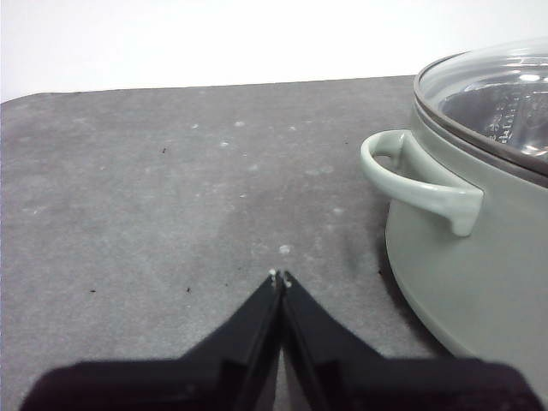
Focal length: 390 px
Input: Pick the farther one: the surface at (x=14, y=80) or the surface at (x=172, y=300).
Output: the surface at (x=14, y=80)
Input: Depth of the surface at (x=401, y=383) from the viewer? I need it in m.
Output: 0.053m from the camera.
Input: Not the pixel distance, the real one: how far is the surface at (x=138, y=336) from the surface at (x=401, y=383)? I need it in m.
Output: About 0.243m apart.
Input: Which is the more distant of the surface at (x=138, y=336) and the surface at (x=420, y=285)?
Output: The surface at (x=138, y=336) is the farther one.
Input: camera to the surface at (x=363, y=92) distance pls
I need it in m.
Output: 0.654m from the camera.
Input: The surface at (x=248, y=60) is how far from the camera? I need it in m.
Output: It's about 0.711m away.
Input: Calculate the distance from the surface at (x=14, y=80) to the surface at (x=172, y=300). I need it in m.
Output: I get 0.654m.
